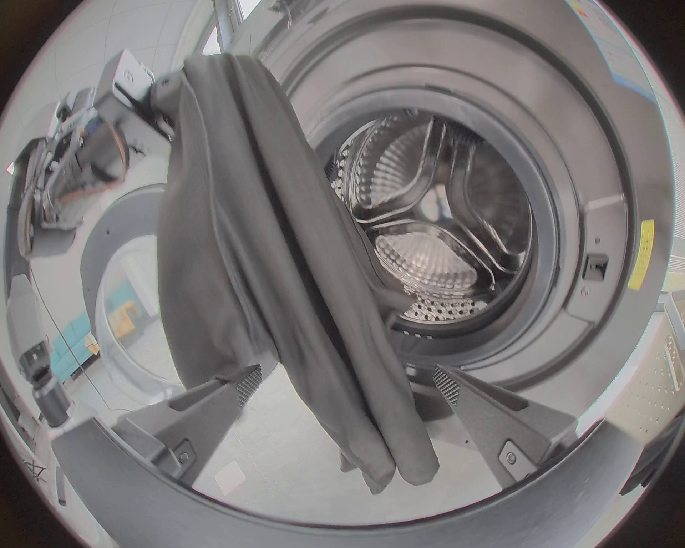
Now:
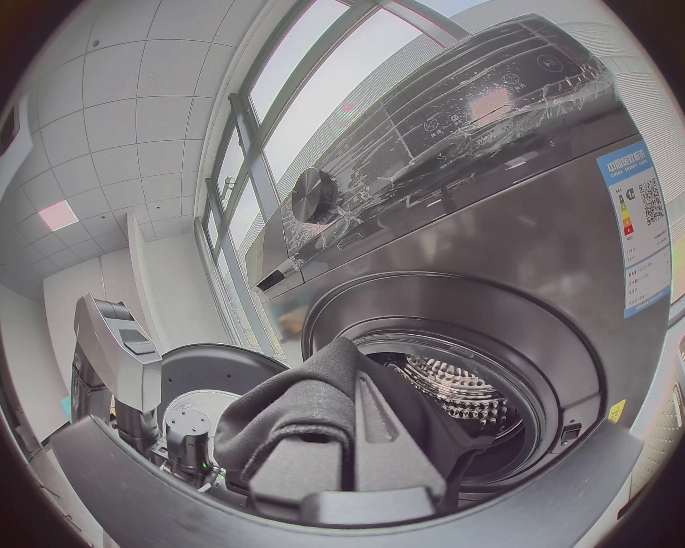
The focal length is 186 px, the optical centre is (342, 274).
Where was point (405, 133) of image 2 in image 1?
out of view
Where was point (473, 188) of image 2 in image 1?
out of view
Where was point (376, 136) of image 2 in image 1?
out of view
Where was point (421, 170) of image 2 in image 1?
out of view
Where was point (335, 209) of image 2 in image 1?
out of view
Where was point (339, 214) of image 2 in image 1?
out of view
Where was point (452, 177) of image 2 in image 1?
out of view
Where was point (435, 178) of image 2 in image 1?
out of view
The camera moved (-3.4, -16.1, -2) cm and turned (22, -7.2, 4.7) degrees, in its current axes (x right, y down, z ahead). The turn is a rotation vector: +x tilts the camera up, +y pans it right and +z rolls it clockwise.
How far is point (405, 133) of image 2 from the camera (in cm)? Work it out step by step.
Same point in image 1: out of view, so can't triangulate
Estimated depth ≈ 11.5 cm
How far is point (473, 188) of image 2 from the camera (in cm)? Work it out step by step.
Same point in image 1: out of view, so can't triangulate
Estimated depth ≈ 10.0 cm
